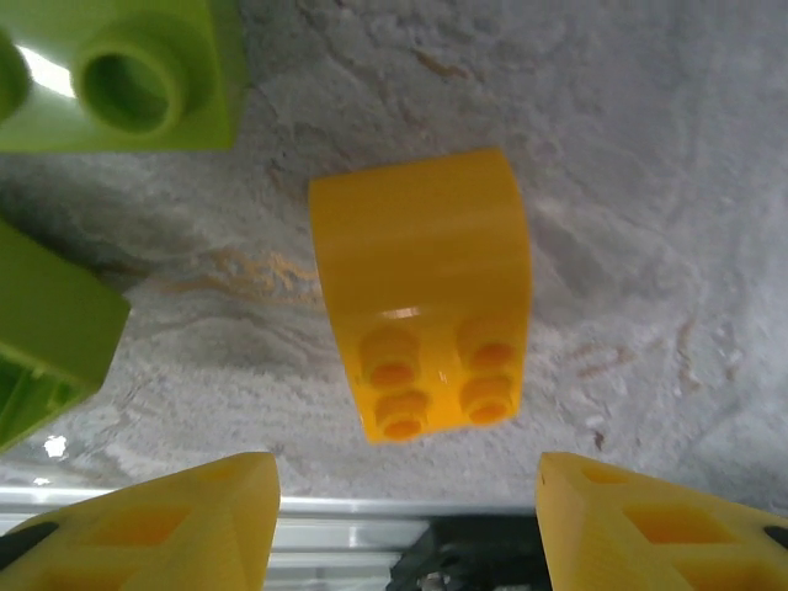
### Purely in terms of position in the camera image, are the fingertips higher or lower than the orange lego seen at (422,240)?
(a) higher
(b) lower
(b)

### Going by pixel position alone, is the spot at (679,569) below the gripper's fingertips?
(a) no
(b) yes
(b)

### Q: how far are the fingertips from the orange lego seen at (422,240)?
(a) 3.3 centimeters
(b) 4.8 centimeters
(b)

